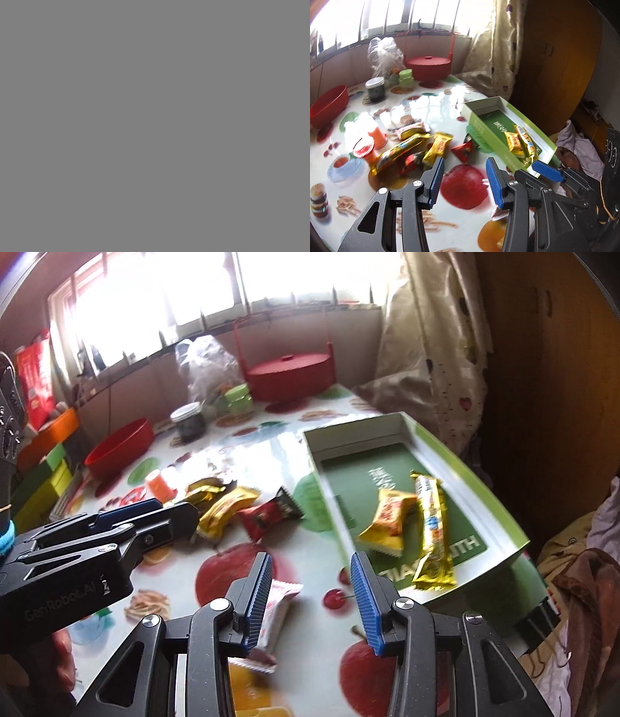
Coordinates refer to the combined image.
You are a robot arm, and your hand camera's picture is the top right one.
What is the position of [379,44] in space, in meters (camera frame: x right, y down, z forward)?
(-0.326, -0.331, 0.278)

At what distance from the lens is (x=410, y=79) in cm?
37.1

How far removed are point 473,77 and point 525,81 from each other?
483 millimetres

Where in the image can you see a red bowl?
(329, 106)

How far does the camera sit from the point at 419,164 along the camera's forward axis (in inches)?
7.37

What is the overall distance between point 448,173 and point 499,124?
7.75 inches

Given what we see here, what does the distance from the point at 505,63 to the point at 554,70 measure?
423mm

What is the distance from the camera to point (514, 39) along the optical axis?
0.531 meters

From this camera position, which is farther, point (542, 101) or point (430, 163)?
point (542, 101)

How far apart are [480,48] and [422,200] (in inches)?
34.41

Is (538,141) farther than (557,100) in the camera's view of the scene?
No

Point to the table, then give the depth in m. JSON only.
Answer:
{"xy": [465, 194], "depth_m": 0.178}

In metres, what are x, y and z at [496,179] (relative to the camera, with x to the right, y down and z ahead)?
(0.025, 0.038, 0.083)

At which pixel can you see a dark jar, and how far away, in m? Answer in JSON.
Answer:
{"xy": [375, 89], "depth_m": 0.292}

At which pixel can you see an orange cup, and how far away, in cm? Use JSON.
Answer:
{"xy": [377, 135], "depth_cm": 19.1}

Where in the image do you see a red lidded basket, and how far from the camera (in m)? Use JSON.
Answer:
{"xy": [429, 66], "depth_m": 0.414}

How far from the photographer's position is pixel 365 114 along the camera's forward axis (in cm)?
25.7

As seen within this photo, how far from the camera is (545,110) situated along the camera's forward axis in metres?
0.806

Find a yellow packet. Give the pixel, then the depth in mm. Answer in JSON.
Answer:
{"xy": [514, 143], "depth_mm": 250}

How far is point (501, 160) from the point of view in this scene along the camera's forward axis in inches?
9.41

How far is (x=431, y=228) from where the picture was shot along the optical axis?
12.5 centimetres

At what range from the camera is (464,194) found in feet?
0.584

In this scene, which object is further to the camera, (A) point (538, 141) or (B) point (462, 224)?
(A) point (538, 141)
